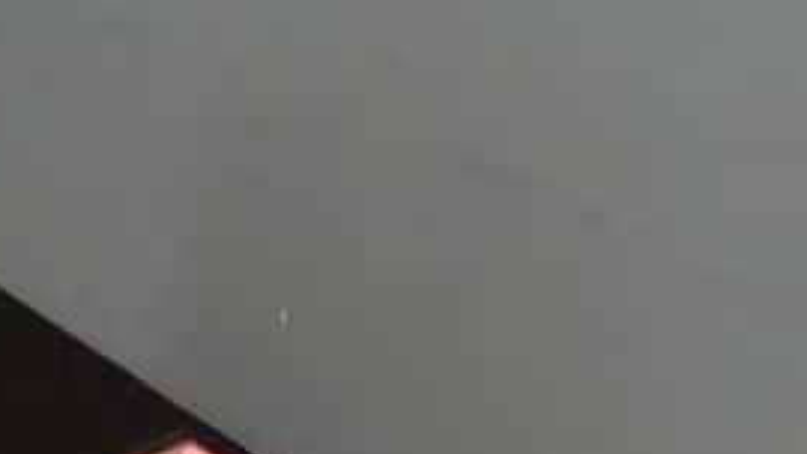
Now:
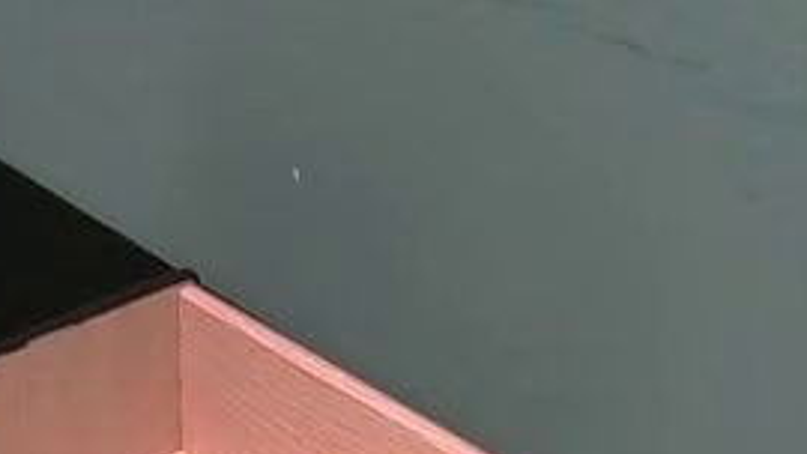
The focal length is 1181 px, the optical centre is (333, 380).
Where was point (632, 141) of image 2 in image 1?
[596, 306]
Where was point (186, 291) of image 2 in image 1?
[188, 451]
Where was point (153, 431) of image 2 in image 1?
out of view
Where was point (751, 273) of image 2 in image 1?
[706, 429]
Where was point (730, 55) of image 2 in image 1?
[684, 235]
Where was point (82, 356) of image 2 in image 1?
out of view
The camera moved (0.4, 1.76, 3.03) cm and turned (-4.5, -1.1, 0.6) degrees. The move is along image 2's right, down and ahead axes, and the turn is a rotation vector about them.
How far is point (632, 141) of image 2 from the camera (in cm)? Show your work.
Same point in image 1: (596, 306)
Lens distortion: small
Corrected for the turn = (596, 306) rotated by (4.5, 1.1, -0.6) degrees = (621, 209)
Parallax in y = 209 − 141 = 68 px
Pixels from centre = 209 − 380 = -171 px
Depth = (focal length × move down − pixels from centre × move ahead) ÷ parallax = (1181 × 1.76 − (-171) × 3.03) ÷ 68 = (2078.56 − (-518.13)) ÷ 68 = 2596.69 ÷ 68 = 38.2 cm
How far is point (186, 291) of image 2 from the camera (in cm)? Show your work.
Same point in image 1: (188, 451)
Lens distortion: small
Corrected for the turn = (188, 451) rotated by (4.5, 1.1, -0.6) degrees = (211, 359)
Parallax in y = 359 − 291 = 68 px
Pixels from centre = 359 − 380 = -21 px
Depth = (focal length × move down − pixels from centre × move ahead) ÷ parallax = (1181 × 1.76 − (-21) × 3.03) ÷ 68 = (2078.56 − (-63.63)) ÷ 68 = 2142.19 ÷ 68 = 31.5 cm
